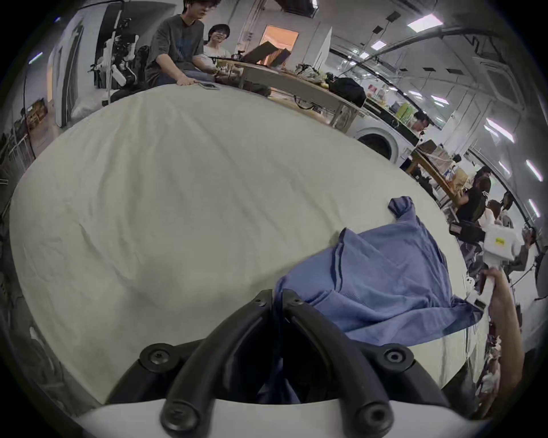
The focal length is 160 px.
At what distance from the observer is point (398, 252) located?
0.743ft

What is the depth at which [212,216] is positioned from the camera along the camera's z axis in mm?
185

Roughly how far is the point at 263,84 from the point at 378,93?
1.047 m

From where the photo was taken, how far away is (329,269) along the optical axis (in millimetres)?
170

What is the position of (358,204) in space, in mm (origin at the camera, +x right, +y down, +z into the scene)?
(180, -33, 315)

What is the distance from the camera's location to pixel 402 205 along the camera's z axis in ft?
1.129

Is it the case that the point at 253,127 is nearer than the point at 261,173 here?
No

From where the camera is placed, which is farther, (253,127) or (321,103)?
(321,103)

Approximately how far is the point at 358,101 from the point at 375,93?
1.550 ft

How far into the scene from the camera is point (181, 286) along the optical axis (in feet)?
0.425

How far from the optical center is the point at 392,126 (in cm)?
87.9

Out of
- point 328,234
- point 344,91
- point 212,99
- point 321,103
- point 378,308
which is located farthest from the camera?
point 321,103

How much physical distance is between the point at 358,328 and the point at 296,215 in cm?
16.9

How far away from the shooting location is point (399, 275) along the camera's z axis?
0.639 feet

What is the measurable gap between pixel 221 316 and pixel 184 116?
1.415 ft

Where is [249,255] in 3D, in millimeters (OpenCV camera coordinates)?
(-27, 39, 173)

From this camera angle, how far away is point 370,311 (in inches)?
5.65

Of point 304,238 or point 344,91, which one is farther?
point 344,91

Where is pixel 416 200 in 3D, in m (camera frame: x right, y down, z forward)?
(0.646, -0.085, 0.551)

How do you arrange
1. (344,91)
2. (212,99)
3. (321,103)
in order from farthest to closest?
(321,103)
(344,91)
(212,99)

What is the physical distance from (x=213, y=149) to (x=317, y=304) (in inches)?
11.19

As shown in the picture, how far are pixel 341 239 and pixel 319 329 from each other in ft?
0.535

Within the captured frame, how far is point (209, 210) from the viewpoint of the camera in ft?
0.617
